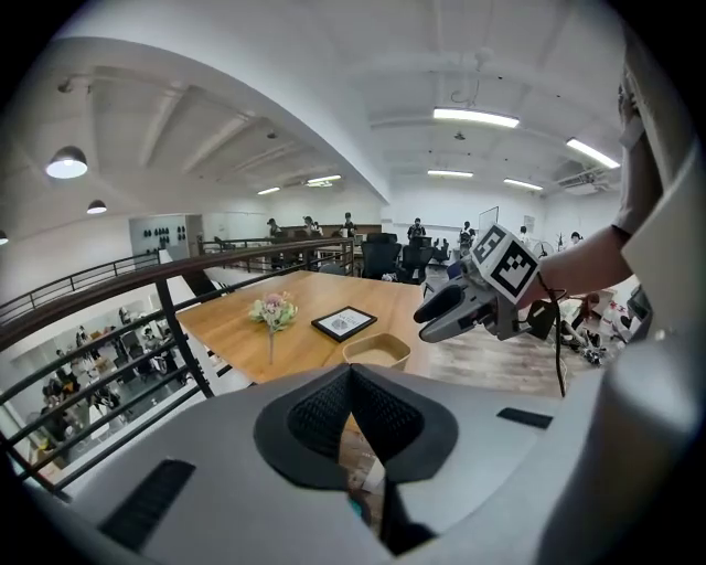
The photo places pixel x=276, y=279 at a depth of 1.13 metres.
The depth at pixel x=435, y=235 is 4.86 metres.
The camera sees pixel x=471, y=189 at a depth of 3.99 metres.
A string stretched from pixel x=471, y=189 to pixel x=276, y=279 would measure 5.83 metres.
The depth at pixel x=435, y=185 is 4.34 metres.
